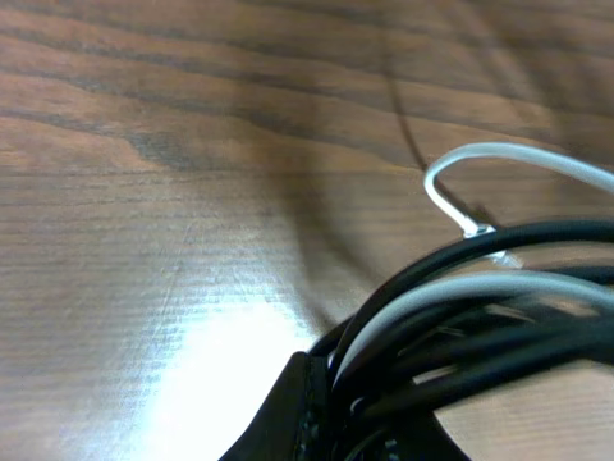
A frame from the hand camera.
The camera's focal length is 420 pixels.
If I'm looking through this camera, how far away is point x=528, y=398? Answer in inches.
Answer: Roughly 7.6 in.
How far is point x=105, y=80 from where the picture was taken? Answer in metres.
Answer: About 0.154 m.
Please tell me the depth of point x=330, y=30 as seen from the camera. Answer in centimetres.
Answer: Looks like 15.8 cm.
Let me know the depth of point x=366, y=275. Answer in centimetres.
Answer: The depth is 17.4 cm.
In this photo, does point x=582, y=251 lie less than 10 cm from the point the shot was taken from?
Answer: no
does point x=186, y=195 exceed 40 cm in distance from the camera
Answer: no
